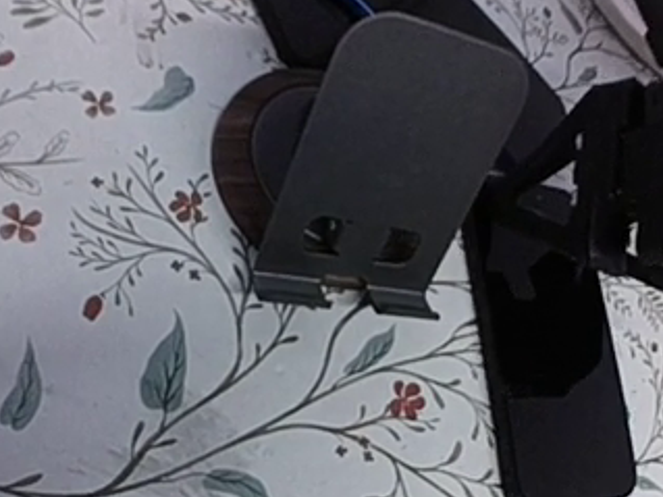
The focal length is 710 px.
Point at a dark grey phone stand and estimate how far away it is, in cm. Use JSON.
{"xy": [354, 169], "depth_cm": 21.7}
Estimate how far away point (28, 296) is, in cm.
19.8
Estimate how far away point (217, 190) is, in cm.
24.3
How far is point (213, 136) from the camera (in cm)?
24.4
